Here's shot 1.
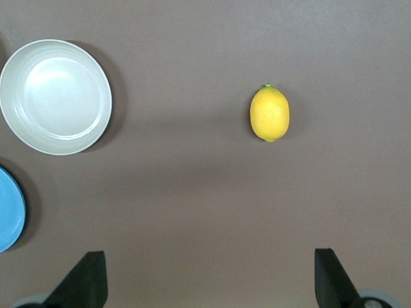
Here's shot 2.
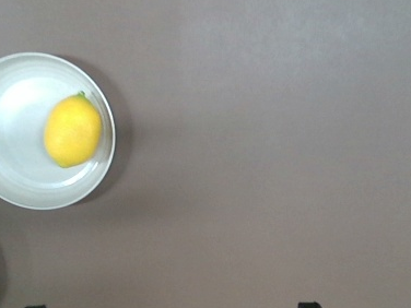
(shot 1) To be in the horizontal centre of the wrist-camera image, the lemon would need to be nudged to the left.
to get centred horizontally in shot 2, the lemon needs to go right.
